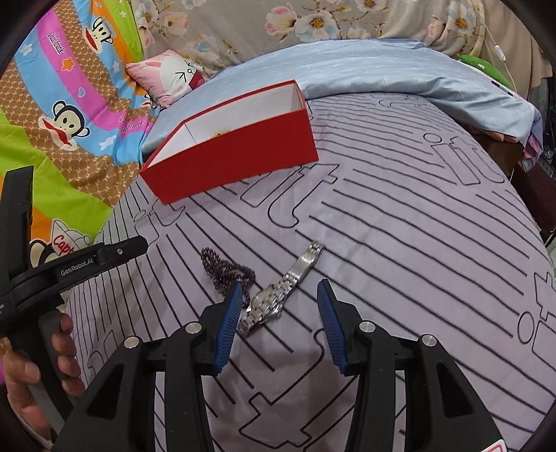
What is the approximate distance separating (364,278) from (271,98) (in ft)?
1.11

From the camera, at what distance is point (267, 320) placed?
0.14 meters

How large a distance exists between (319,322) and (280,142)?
0.591ft

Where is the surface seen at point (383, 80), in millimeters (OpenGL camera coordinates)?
(212, 312, -317)

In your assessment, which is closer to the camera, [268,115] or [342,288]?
[342,288]

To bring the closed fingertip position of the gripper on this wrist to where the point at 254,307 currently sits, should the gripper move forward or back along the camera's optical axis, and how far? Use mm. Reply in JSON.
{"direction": "forward", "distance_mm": 20}

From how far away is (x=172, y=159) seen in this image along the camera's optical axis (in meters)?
0.23

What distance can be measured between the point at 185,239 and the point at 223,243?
5.6cm

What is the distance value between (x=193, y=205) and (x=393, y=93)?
430 millimetres

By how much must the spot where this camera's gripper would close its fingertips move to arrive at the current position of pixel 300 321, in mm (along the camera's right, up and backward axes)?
(13, -24, -9)

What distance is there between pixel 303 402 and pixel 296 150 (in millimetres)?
232

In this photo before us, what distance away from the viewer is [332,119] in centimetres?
29.3

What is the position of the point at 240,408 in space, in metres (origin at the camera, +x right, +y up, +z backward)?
(-0.026, -0.116, -0.107)

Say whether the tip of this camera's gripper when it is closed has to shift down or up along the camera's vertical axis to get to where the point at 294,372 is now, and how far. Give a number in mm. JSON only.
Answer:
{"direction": "down", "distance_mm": 52}

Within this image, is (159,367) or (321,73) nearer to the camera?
(159,367)

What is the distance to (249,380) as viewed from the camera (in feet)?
0.39

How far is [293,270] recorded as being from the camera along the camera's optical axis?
16.3cm

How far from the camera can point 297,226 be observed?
189 mm

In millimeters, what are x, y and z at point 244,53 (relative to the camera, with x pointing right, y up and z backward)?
(-190, 979, -854)

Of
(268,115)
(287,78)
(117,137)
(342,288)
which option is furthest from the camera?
(117,137)

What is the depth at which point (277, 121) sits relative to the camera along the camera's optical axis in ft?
0.65

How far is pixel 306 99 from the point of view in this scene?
1.239 ft

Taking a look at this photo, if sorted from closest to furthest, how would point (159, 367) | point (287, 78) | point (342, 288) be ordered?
point (159, 367) → point (342, 288) → point (287, 78)

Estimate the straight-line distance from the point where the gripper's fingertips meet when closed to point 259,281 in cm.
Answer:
4.2

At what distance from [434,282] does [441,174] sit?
0.12 meters

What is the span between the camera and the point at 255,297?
155 mm

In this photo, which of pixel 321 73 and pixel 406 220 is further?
pixel 321 73
